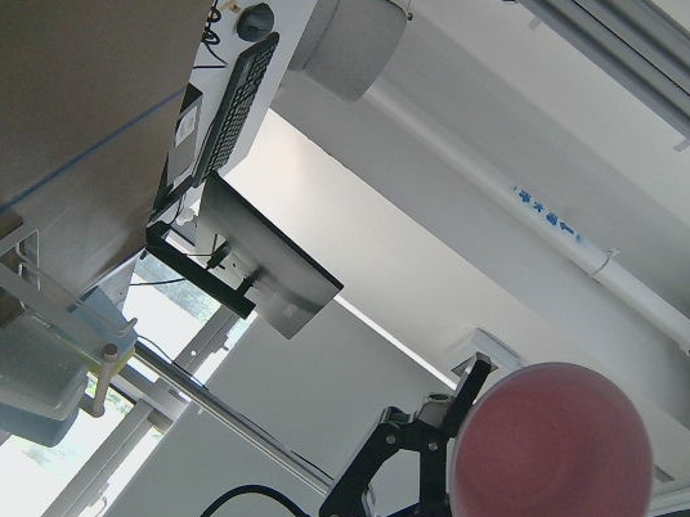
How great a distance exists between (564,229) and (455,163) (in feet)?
1.81

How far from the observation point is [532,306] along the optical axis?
2486 millimetres

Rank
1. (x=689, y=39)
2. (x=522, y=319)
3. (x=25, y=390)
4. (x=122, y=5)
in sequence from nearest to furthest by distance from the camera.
(x=689, y=39) < (x=122, y=5) < (x=25, y=390) < (x=522, y=319)

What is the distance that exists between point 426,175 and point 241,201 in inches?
63.77

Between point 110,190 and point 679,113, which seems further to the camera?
point 110,190

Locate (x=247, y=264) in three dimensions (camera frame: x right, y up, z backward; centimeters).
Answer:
(-20.1, -1.2, -124.9)

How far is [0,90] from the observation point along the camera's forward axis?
0.49 metres

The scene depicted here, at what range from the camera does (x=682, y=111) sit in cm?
51.3

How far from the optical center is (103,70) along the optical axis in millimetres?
602

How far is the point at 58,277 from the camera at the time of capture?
0.88 m

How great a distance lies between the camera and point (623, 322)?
2638mm

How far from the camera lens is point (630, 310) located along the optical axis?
2680mm

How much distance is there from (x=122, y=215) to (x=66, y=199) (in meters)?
0.21

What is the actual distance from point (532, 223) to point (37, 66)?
7.636 ft

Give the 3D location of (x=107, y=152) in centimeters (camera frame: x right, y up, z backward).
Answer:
(-28.9, 12.9, -73.7)

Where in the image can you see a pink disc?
[551, 453]

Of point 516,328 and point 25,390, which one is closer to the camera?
point 25,390

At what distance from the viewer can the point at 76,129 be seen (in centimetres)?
63.5
